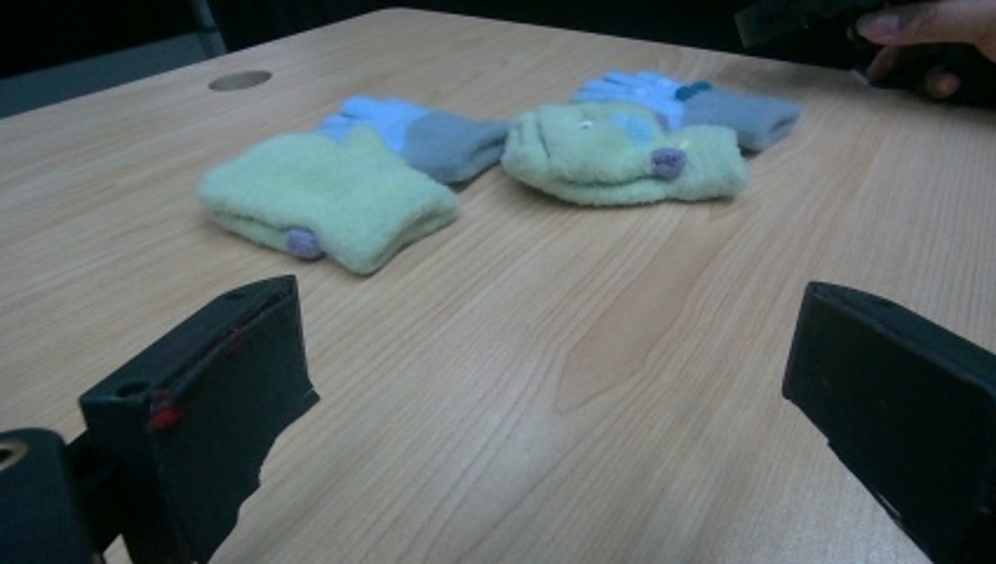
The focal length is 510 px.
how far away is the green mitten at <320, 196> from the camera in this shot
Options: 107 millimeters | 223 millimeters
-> 223 millimeters
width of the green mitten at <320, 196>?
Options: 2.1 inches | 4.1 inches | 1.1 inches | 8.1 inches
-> 4.1 inches
